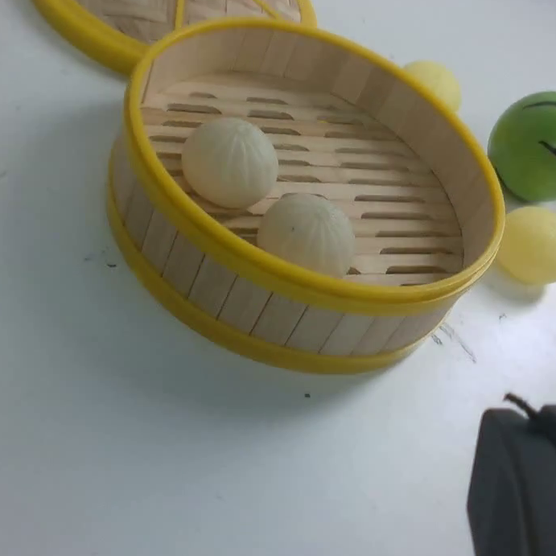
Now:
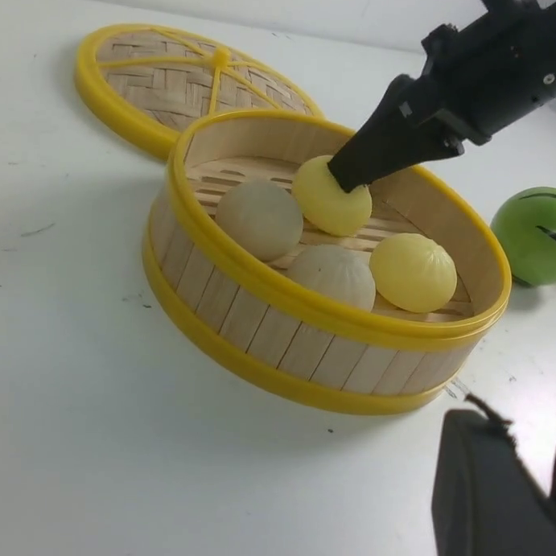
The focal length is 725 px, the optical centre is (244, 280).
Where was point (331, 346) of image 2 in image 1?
[304, 315]
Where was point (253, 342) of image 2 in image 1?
[223, 309]
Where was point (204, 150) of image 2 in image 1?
[169, 72]
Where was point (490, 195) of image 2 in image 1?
[494, 88]
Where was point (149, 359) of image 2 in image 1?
[113, 328]
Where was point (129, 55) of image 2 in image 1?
out of view
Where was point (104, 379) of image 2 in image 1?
[64, 357]
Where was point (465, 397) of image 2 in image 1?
[451, 340]
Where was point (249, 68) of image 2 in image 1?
out of view
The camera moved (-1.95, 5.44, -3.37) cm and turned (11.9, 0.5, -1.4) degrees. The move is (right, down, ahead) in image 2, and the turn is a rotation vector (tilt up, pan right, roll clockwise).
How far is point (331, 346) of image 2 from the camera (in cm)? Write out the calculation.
In image 1: (304, 315)
Lens distortion: small
With the camera's turn undone = (304, 315) rotated by (-11.9, -0.5, 1.4) degrees = (297, 471)
Disparity in y = 471 - 346 = 125 px
Pixels from centre = 471 - 280 = 191 px
Depth = (focal length · move down - pixels from centre · move ahead) / disparity = (725 · 5.44 - 191 · (-3.37)) / 125 = (3944 - (-643.67)) / 125 = 4587.67 / 125 = 36.7 cm
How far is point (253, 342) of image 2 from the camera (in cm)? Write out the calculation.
In image 1: (223, 309)
Lens distortion: small
With the camera's turn undone = (223, 309) rotated by (-11.9, -0.5, 1.4) degrees = (213, 463)
Disparity in y = 463 - 342 = 121 px
Pixels from centre = 463 - 280 = 183 px
Depth = (focal length · move down - pixels from centre · move ahead) / disparity = (725 · 5.44 - 183 · (-3.37)) / 121 = (3944 - (-616.71)) / 121 = 4560.71 / 121 = 37.7 cm
